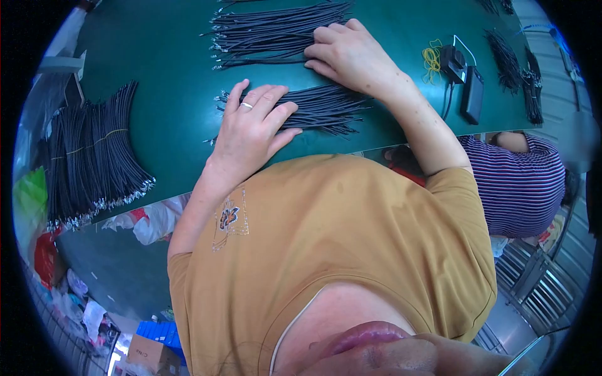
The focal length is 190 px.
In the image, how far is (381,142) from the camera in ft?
1.103

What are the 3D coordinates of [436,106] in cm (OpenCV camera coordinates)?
(28.6, -18.7, 33.1)

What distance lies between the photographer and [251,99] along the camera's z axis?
0.230m

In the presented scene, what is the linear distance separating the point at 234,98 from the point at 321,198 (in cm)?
18.0

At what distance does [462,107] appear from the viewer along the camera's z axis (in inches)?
13.33

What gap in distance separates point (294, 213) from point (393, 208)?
0.112 metres

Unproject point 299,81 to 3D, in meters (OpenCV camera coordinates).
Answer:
(-0.015, -0.176, 0.277)

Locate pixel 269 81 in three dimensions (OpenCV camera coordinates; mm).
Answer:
(-62, -174, 268)

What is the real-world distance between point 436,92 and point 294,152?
1.126ft

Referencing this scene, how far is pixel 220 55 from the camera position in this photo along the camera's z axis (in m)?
0.227

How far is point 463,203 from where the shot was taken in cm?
20.5

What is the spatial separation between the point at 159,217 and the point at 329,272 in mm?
669

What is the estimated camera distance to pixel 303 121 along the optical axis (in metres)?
0.277

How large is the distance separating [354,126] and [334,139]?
0.140 ft

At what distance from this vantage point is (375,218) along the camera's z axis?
0.184m

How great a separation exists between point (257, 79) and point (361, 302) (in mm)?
324

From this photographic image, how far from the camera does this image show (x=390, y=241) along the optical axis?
0.544 feet

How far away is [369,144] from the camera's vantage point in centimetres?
32.9
